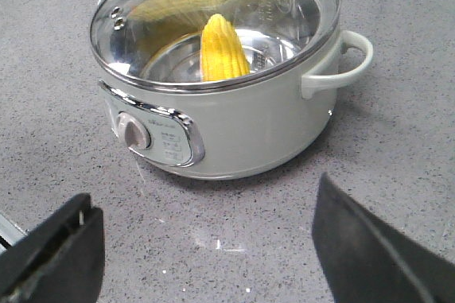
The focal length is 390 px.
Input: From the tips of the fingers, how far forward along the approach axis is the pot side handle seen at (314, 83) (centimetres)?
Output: 20.2
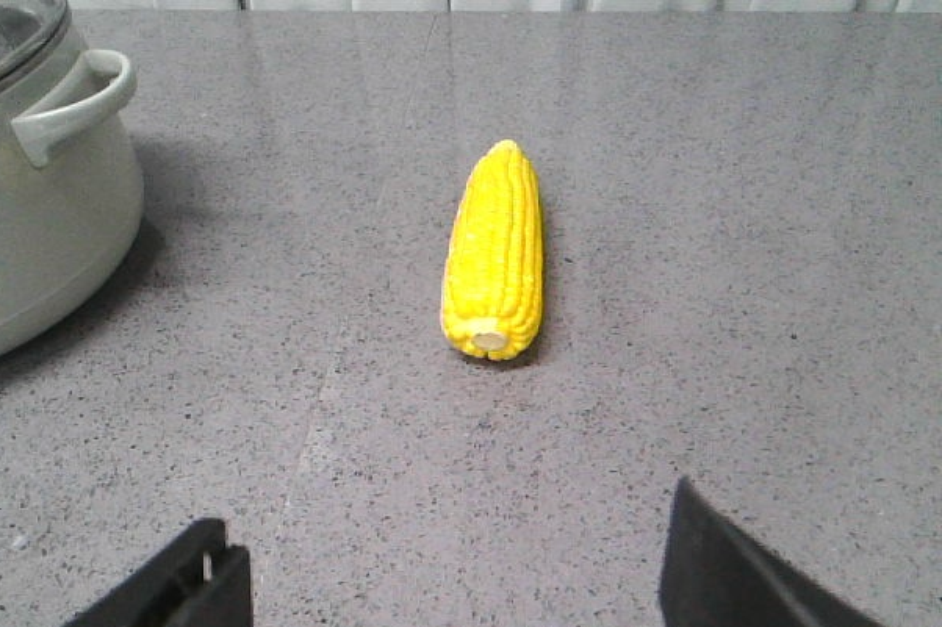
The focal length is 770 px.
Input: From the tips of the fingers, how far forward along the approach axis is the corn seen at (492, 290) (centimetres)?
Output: 26.5
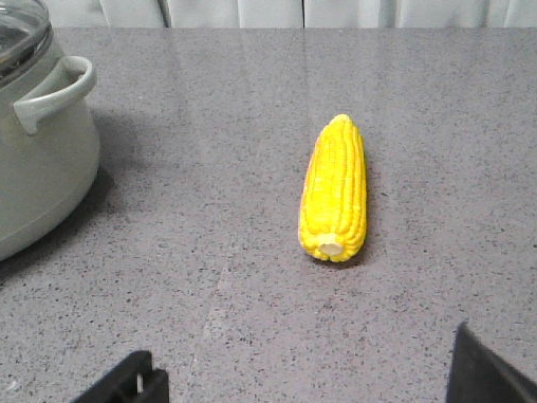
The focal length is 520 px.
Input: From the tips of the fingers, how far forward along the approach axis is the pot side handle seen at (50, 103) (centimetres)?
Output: 26.8
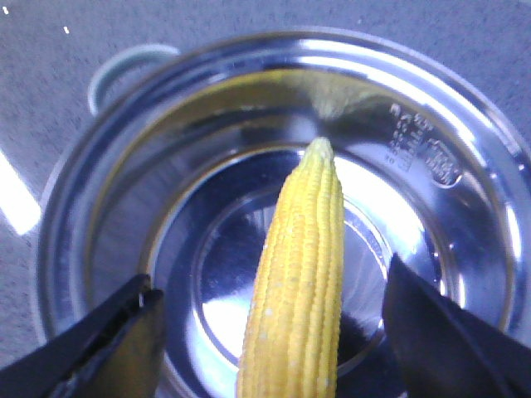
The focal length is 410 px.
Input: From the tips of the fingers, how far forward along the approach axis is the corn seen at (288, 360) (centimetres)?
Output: 5.5
